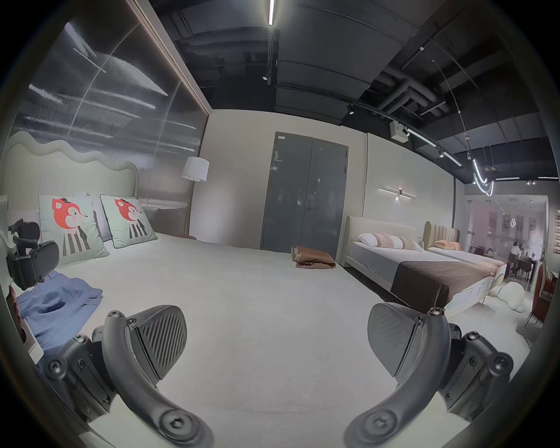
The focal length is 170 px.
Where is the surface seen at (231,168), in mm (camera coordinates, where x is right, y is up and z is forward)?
(-884, 1025, 2805)

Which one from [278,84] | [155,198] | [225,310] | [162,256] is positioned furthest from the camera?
[278,84]

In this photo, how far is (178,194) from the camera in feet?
7.465

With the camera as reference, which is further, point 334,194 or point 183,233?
point 334,194

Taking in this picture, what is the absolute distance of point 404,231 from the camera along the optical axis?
288.1cm

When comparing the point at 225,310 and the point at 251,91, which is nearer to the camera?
the point at 225,310

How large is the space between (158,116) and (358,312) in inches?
100.48

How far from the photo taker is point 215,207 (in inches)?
111.37

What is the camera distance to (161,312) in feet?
0.218

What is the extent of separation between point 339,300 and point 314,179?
102.74 inches

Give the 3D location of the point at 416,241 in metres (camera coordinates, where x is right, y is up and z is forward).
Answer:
(3.098, -0.380, 2.926)

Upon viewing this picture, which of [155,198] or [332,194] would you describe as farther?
[332,194]

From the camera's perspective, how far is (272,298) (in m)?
0.593

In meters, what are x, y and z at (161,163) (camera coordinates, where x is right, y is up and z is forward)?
(-1.548, 0.797, 1.712)

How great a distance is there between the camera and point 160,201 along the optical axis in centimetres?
184.7

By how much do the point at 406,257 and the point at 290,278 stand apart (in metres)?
1.773

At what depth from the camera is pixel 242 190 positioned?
112.26 inches

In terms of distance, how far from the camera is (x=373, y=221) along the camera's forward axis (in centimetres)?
286.0

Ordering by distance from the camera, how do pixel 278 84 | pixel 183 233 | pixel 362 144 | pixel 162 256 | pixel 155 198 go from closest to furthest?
pixel 162 256, pixel 155 198, pixel 278 84, pixel 183 233, pixel 362 144

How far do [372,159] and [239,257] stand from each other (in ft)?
10.798

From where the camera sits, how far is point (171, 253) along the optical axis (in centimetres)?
85.4

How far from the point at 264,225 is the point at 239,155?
135.5 centimetres

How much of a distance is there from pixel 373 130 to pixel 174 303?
4178mm
